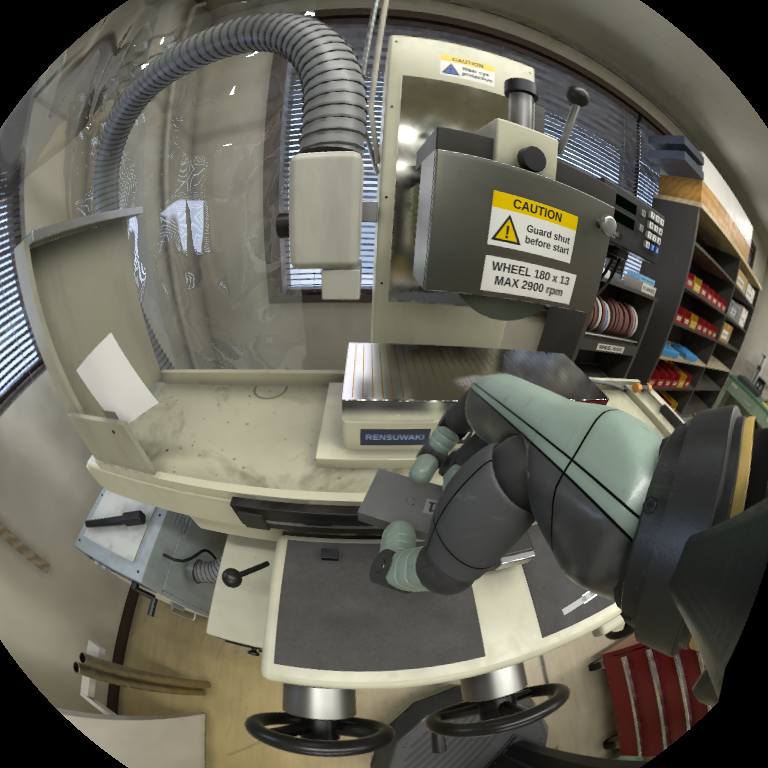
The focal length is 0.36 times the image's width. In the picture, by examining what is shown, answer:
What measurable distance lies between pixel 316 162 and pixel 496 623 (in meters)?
0.55

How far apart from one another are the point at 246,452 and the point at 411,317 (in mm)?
429

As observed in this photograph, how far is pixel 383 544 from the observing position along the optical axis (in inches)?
5.65

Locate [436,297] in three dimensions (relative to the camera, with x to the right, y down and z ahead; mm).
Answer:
(113, -186, 571)

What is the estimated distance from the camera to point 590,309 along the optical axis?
294mm

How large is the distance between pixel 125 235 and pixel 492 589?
0.82 m

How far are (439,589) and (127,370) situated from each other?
1.137ft

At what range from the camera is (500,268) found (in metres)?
0.27

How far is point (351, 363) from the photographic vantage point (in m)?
0.39

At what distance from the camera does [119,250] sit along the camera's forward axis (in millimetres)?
296

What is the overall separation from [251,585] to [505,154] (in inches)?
31.73

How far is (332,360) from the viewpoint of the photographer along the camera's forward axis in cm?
123.9

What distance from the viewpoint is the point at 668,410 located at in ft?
1.42

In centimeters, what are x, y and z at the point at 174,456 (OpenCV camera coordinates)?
(-32.8, 11.4, 34.0)

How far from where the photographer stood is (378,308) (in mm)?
583

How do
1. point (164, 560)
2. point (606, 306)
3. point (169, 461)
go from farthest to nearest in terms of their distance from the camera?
point (606, 306) → point (164, 560) → point (169, 461)

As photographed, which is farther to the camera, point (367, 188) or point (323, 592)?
point (367, 188)

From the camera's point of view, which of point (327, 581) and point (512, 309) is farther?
point (512, 309)

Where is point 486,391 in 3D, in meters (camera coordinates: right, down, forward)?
(0.048, 0.004, 0.125)

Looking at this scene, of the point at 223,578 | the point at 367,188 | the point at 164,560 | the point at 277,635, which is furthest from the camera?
the point at 367,188

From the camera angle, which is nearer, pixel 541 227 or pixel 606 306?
pixel 541 227

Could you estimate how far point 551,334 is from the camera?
1.07 meters

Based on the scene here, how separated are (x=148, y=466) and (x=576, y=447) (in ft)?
1.44
